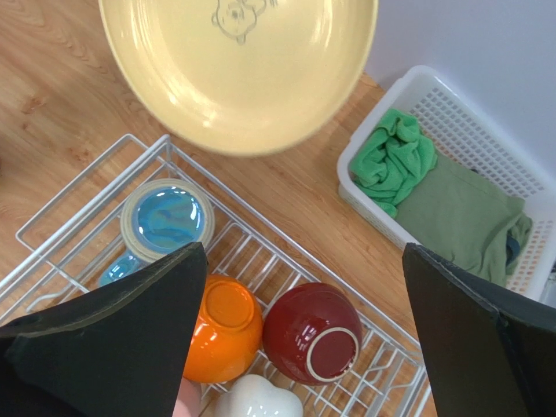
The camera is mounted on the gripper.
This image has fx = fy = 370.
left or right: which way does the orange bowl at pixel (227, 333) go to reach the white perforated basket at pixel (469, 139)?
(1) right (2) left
1
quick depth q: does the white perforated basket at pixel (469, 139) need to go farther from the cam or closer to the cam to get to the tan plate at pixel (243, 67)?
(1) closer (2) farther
1
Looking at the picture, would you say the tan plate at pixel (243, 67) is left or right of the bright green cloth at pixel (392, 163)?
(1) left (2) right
1
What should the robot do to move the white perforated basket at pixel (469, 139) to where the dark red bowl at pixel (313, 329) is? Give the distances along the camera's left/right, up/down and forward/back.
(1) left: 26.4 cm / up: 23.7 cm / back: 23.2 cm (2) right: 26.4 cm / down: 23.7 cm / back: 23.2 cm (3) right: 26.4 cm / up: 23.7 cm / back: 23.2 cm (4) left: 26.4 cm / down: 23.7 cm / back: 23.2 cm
4
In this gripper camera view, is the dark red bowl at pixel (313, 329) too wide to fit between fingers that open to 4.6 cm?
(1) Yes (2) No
1
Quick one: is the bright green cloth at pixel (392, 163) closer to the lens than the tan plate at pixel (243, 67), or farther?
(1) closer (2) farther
2
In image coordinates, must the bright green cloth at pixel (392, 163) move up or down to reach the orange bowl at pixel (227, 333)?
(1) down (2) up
1
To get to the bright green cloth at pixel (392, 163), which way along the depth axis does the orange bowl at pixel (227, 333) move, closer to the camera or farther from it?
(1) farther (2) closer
1
